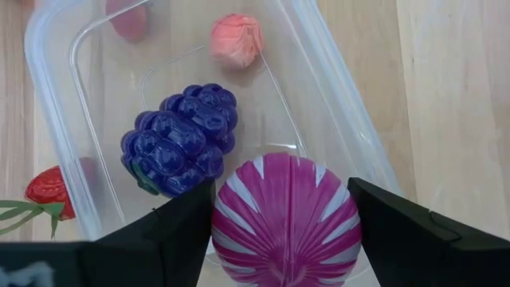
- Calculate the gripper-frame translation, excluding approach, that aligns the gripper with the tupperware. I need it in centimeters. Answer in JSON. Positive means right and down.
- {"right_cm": -10.8, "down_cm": -3.9}
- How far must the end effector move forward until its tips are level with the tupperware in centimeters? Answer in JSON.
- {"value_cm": 7.3}
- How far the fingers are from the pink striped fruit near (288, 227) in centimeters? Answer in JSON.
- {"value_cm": 3.1}
